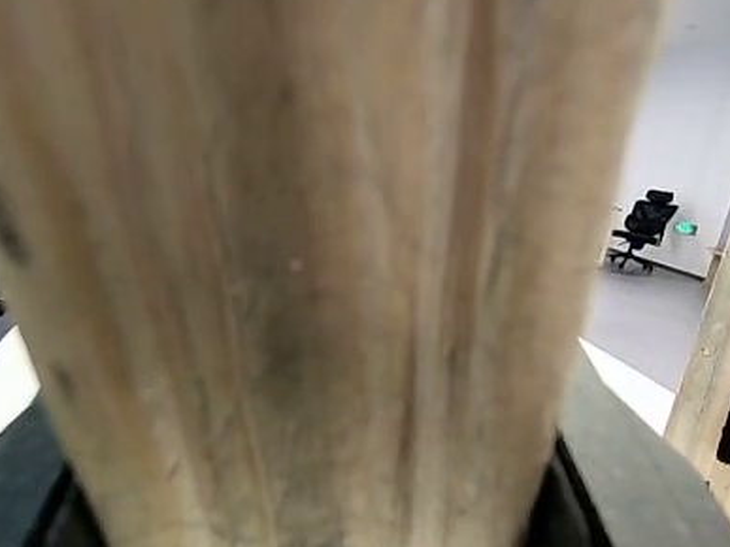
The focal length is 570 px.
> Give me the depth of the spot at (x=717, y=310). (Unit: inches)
The spot at (x=717, y=310) sits about 11.0 in away.
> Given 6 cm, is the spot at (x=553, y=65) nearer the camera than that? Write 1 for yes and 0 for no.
1
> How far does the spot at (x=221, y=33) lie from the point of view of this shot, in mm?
About 40 mm from the camera.
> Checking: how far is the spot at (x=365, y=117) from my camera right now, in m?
Depth: 0.044 m.
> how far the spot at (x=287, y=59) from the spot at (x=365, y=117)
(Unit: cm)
Around 0.7 cm, point to point.
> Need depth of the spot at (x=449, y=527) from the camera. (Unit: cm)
Roughly 6.2 cm from the viewpoint.
